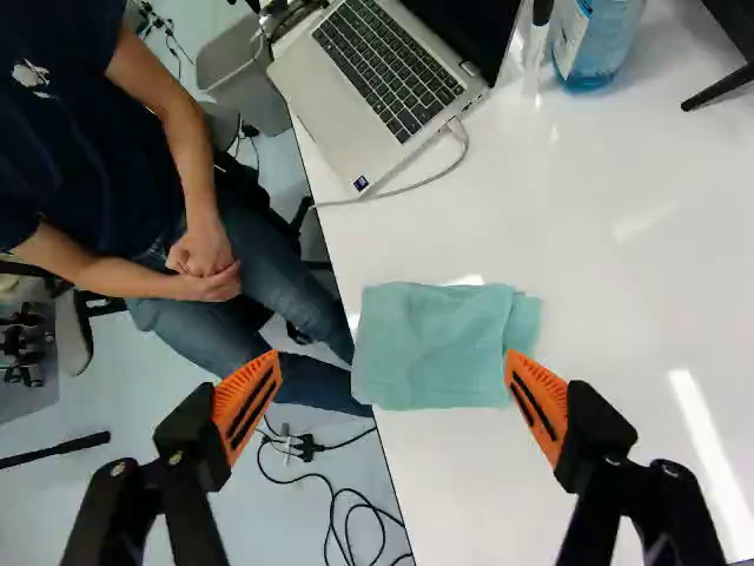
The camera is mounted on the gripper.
**Question:** If I'm looking through this camera, how far away is the laptop? (Unit: m)
**Answer:** The laptop sits about 0.394 m away.

**Question:** Could a parallel gripper set to 0.2 m close around the green towel?
**Answer:** yep

**Question:** How much distance lies between the green towel seen at 432,344 and the laptop seen at 383,71, point to point? (Unit: m)
**Answer:** Estimated: 0.386 m.

**Question:** How far from the camera would you say the green towel is? (Unit: m)
**Answer:** 0.289 m from the camera.

**Question:** What is the longest dimension of the green towel? (Unit: m)
**Answer:** Probably 0.194 m.

